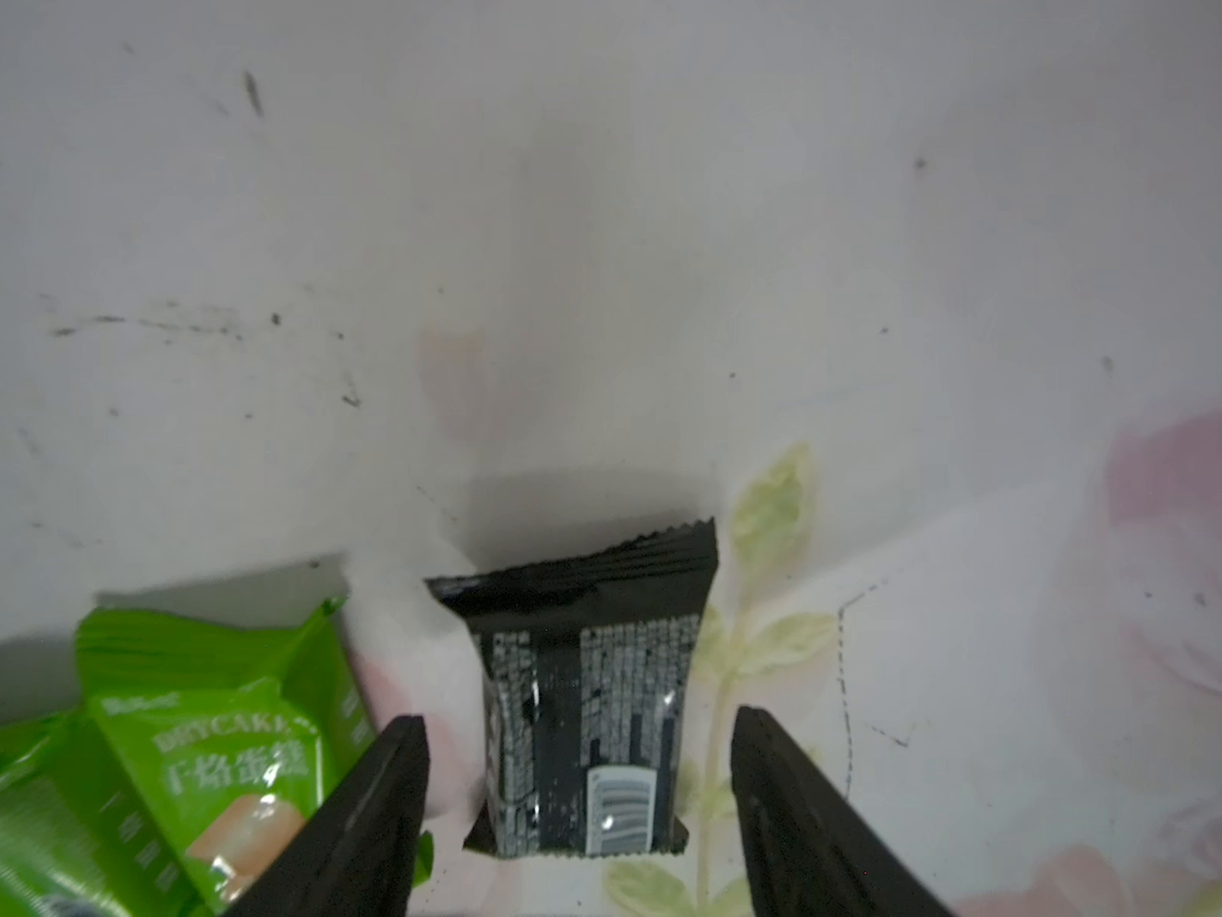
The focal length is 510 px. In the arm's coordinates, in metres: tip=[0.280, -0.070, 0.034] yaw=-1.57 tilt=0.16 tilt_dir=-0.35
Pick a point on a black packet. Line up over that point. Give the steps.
Black packet: at (587, 674)
Where the gripper would land: (576, 714)
Offset right in the picture ≈ 0.002 m
Offset up in the picture ≈ 0.009 m
Picture right, in the arm's axes = (cos(yaw), sin(yaw)) = (cos(-1.57), sin(-1.57)) = (0.001, -1.000)
Picture up, in the arm's axes = (-sin(yaw), cos(yaw)) = (1.000, 0.001)
Move = offset right × picture right + offset up × picture up = 0.002 × (0.001, -1.000) + 0.009 × (1.000, 0.001) = (0.009, -0.002) m
Goal = tip + move = (0.280, -0.070) + (0.009, -0.002) = (0.289, -0.072) m
Distance to move = √(0.009² + (-0.002)²) = 0.009 m
Lined up before the move (within 0.02 m)? 0.009 < 0.02, so yes
